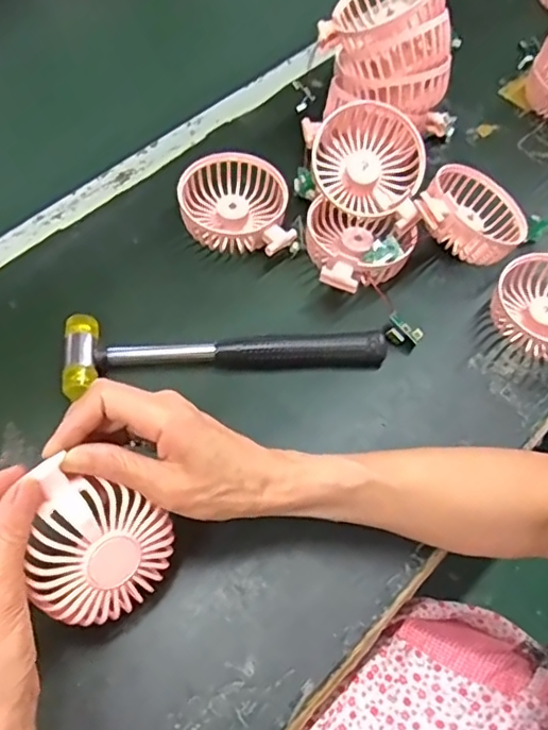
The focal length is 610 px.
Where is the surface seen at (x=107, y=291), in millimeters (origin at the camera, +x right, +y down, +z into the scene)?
(-133, -57, 498)

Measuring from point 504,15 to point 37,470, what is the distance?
77.1cm

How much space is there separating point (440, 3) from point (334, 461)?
0.388 meters

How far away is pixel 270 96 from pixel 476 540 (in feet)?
1.440

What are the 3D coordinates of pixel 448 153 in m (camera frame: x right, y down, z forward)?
(0.168, -0.201, 0.620)

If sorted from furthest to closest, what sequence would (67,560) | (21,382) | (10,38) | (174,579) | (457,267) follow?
1. (10,38)
2. (457,267)
3. (21,382)
4. (174,579)
5. (67,560)

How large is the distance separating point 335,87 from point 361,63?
0.031 metres

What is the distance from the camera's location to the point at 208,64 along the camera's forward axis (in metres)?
1.242

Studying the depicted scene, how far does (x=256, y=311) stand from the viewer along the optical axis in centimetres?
50.0

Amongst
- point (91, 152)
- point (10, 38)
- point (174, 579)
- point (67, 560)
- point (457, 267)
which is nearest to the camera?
point (67, 560)

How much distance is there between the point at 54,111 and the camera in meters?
1.230

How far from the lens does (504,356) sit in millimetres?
497

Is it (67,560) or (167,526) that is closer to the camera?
(67,560)

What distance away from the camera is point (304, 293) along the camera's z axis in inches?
20.24

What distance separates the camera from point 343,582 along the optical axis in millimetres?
391

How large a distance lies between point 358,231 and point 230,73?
874mm

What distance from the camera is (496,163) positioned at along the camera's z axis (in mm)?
619

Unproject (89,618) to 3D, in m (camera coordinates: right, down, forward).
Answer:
(-0.104, 0.143, 0.331)

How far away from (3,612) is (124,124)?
1.155m

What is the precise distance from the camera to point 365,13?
0.561 metres

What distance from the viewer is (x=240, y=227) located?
0.538 metres

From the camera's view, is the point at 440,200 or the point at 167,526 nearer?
the point at 167,526

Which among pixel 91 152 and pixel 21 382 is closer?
pixel 21 382
